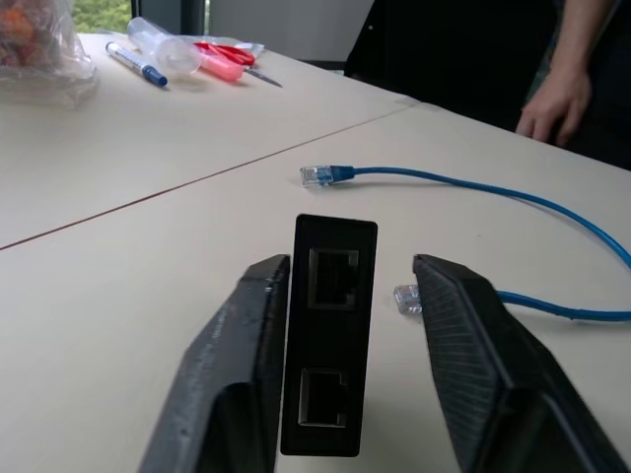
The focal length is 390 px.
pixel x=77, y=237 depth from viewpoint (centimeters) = 17.1
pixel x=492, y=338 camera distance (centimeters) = 6.4
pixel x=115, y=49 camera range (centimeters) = 41.7
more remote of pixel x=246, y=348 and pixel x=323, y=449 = pixel x=323, y=449
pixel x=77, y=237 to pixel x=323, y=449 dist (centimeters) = 14.4
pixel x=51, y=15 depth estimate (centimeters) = 31.7
